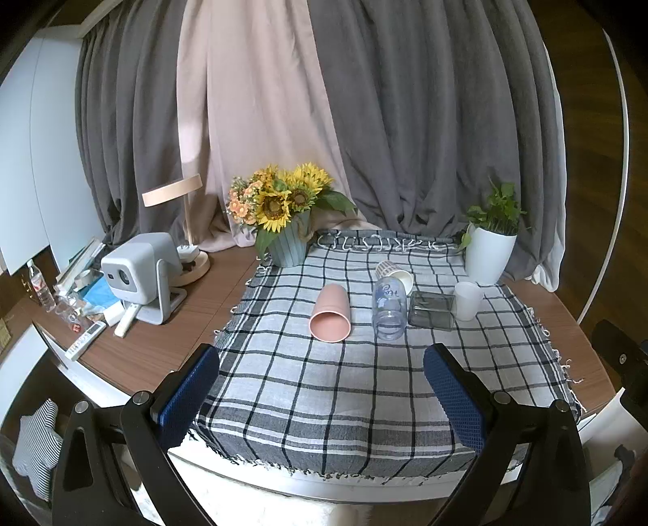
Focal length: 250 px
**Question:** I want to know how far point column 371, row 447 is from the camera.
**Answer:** 10.5 in

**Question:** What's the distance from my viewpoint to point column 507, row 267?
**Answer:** 23.0 in

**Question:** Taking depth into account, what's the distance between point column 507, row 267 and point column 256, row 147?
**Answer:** 31.7 in

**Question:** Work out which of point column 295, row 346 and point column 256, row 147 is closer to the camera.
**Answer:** Point column 295, row 346

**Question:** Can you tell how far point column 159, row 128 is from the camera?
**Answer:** 23.0 in

